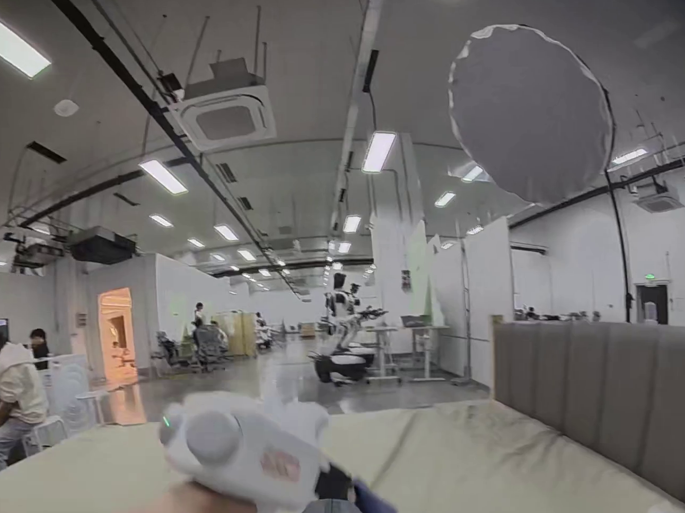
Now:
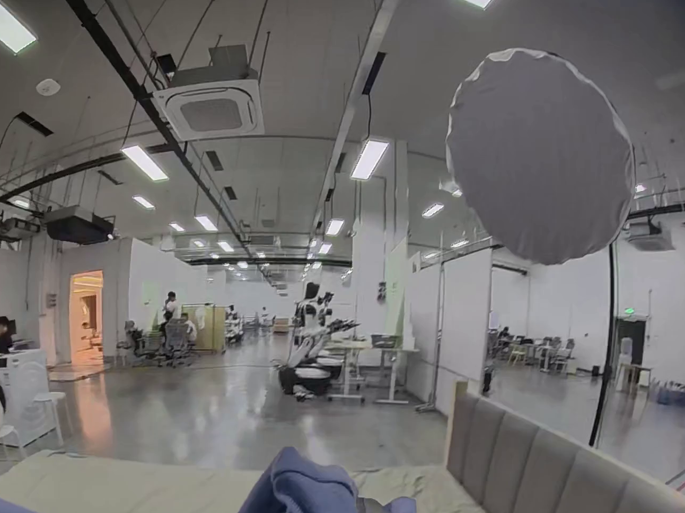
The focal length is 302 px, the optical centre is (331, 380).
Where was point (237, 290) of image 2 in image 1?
[261, 301]
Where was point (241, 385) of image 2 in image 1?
[275, 382]
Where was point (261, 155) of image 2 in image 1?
[272, 163]
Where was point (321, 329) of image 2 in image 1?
[351, 317]
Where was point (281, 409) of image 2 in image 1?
[320, 395]
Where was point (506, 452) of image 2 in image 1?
[548, 356]
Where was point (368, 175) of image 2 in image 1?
[379, 168]
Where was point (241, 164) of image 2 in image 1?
[254, 174]
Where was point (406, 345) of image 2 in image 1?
[436, 322]
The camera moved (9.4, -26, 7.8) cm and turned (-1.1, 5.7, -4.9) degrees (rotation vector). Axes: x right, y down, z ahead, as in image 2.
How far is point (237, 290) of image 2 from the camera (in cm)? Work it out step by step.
Match in image 1: (261, 301)
Lens distortion: small
With the camera's turn undone = (261, 301) rotated by (1.1, -5.7, 4.9) degrees = (236, 285)
Shift in y = 285 - 290 = -5 px, too small to triangulate
Depth by eye ~ 775.8 cm
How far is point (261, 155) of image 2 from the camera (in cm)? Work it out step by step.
Match in image 1: (272, 163)
Lens distortion: too large to triangulate
Depth by eye ~ 602.0 cm
